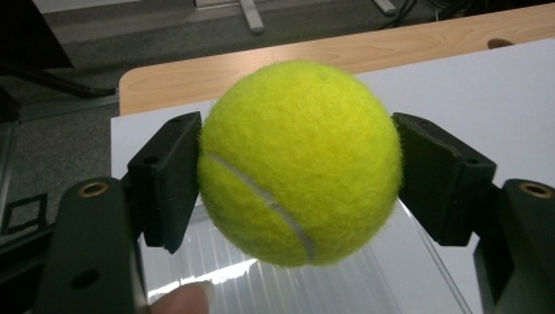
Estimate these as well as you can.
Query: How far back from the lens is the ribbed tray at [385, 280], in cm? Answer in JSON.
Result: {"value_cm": 22.1}
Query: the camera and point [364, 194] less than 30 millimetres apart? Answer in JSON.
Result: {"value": false}
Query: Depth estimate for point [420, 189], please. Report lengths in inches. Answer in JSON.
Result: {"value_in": 3.6}
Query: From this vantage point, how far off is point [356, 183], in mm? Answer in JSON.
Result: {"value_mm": 81}
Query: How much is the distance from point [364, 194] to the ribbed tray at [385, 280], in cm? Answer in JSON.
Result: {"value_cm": 17.3}
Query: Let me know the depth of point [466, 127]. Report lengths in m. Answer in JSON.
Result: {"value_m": 0.313}
